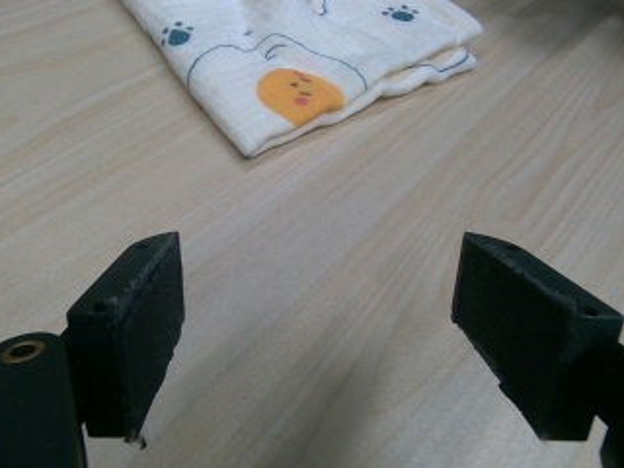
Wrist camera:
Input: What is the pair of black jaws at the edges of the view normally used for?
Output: Grasping and holding objects.
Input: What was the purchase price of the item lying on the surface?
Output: The photograph does not reveal this.
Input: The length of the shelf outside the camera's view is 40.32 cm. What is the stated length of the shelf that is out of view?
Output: The stated length of the shelf is 40.32 cm.
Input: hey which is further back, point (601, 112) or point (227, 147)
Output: Point (601, 112).
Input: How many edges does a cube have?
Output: Twelve edges.
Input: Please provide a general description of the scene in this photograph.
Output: A folded white fabric with printed drawings, including dark paw prints and an orange shape with a face, lies on a light surface with a wood-grain pattern. Two dark gripper jaws extend into view from the lower left and lower right. The surface between the jaws is empty.
